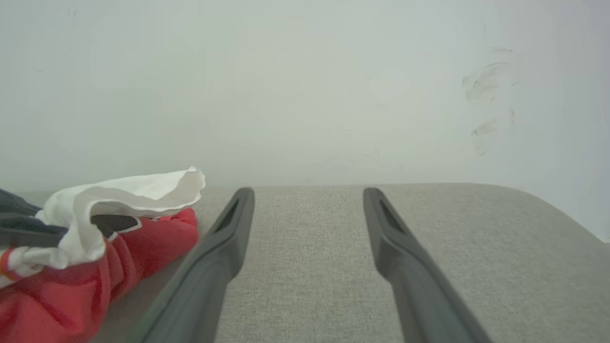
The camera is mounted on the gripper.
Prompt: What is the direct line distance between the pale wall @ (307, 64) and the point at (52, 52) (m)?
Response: 0.468 m

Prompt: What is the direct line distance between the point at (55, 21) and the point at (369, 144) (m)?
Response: 0.612 m

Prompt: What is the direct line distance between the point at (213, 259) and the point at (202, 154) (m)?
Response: 0.531 m

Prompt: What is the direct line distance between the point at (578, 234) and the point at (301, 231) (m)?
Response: 0.299 m

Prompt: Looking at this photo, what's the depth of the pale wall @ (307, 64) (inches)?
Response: 19.4 in

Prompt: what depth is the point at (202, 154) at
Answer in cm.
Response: 57.0 cm

